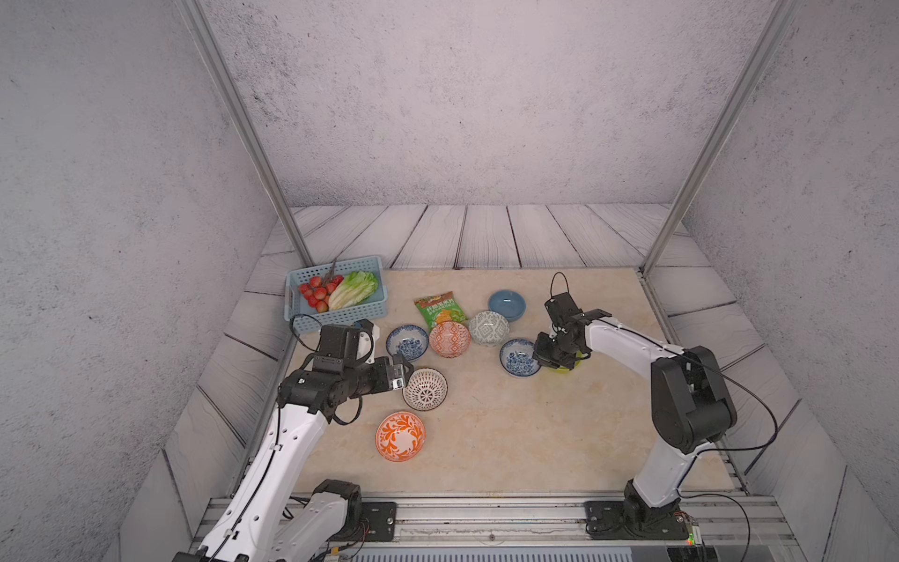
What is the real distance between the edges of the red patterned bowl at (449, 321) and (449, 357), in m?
0.10
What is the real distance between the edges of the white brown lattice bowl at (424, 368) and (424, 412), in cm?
10.9
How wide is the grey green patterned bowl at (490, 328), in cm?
12.1
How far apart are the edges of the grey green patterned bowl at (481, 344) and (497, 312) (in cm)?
10.6
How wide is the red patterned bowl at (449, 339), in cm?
11.5
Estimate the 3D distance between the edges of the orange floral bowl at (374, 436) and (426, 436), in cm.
12.1
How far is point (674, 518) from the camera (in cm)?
74.1
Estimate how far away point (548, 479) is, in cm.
81.0
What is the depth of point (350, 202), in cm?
107.3
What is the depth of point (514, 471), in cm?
82.0
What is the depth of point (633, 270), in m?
1.24
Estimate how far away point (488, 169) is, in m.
0.99
